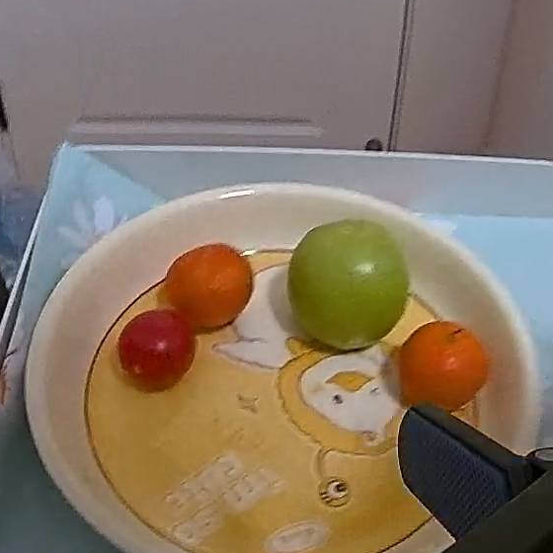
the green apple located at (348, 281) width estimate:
2.0 inches
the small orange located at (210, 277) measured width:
1.4 inches
